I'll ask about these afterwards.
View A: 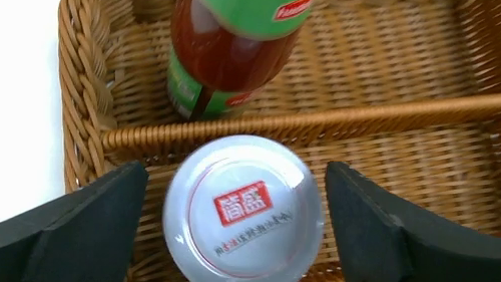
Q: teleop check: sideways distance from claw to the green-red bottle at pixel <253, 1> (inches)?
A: 0.3 inches to the right or so.
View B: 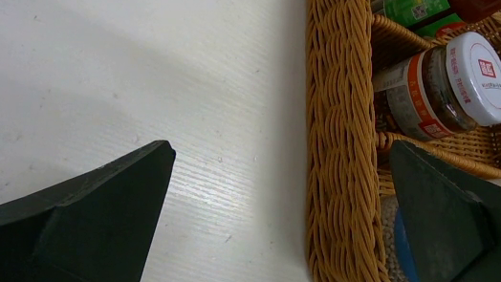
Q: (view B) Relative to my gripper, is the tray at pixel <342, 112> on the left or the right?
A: Right.
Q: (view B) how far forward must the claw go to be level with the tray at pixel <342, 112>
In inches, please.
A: 2.5 inches from the fingertips.
